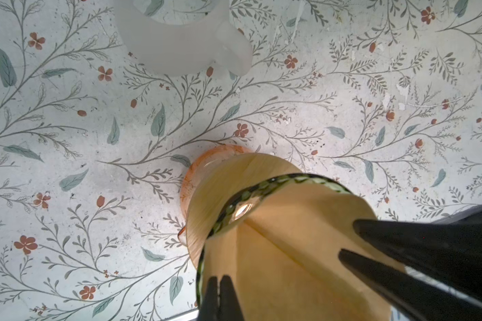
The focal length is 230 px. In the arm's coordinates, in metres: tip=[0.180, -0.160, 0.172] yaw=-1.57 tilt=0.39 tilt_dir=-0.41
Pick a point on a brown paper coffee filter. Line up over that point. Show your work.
Brown paper coffee filter: at (315, 317)
Spot straight below the gripper: (201, 229)
Gap right in the image ≈ 0.057 m
Gap up in the image ≈ -0.033 m
Image right, in the arm's axes = (cos(yaw), sin(yaw)) = (cos(-1.57), sin(-1.57)) = (0.001, -1.000)
Image up, in the arm's axes = (-sin(yaw), cos(yaw)) = (1.000, 0.001)
Move = gap right × image right + gap up × image up = 0.057 × (0.001, -1.000) + (-0.033) × (1.000, 0.001) = (-0.033, -0.057) m
Goal = tip + move = (0.180, -0.160) + (-0.033, -0.057) = (0.147, -0.217) m
Length of the move = √((-0.033)² + (-0.057)²) = 0.066 m
Lined up already (within 0.02 m)? 0.066 ≥ 0.02, so no
